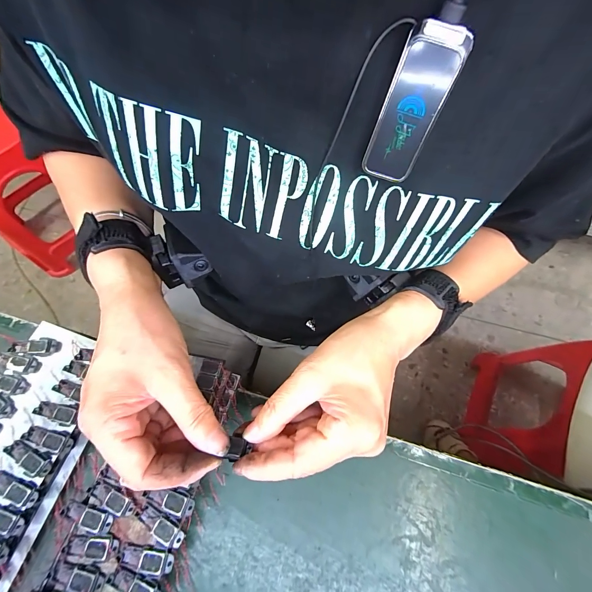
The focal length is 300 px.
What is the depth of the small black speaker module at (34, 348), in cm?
27.1
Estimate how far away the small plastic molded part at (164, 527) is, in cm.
21.8
